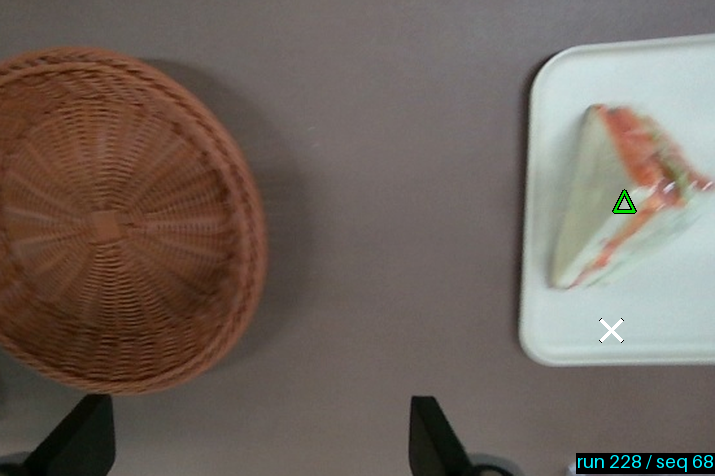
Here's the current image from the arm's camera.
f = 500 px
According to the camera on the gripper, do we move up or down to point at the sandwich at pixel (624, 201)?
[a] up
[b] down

a

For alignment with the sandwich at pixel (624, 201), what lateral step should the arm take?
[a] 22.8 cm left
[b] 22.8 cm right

b

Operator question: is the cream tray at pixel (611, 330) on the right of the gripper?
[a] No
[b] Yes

b

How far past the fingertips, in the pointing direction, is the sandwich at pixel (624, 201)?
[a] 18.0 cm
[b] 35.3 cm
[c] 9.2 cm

a

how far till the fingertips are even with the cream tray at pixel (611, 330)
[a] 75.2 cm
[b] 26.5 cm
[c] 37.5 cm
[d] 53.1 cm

b

